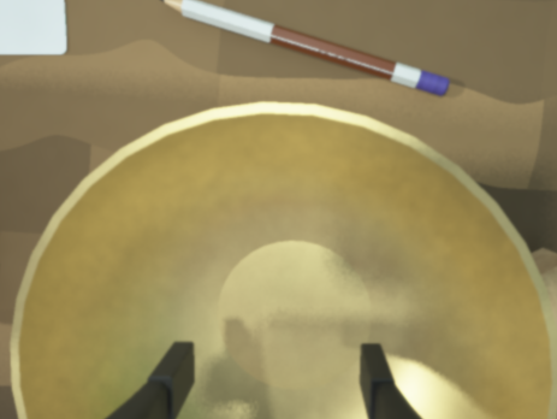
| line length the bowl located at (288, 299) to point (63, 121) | 14.0 cm |
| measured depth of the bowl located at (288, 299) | 20.4 cm |
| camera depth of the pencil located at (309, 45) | 18.5 cm |
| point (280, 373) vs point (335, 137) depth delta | 5.8 cm |
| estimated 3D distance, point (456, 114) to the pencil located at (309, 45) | 7.4 cm |
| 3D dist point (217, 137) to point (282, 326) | 10.2 cm |
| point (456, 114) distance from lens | 18.7 cm |
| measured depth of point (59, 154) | 21.4 cm |
